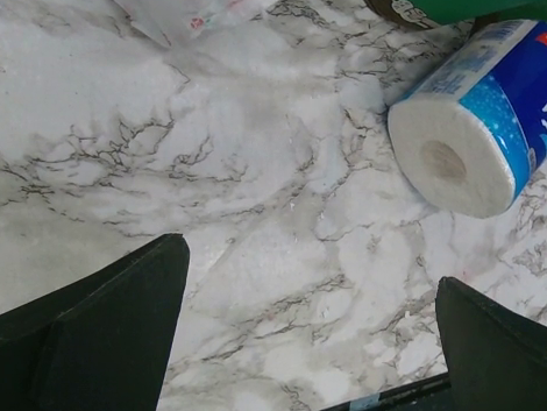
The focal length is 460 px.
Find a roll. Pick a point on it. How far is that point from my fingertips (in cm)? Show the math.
Where the fingertips would meet: at (304, 287), depth ≈ 14.9 cm
Roll: at (480, 125), depth ≈ 28.7 cm
Forward = object depth − fingertip depth = 28.7 − 14.9 = 13.8 cm
Right of the fingertips ≈ 10.5 cm
Down from the fingertips ≈ -8.5 cm
Distance = √(forward² + right² + down²) = √(13.8² + 10.5² + (-8.5)²) = 19.3 cm
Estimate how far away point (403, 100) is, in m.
0.33
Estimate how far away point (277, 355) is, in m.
0.35
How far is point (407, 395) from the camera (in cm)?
45.2
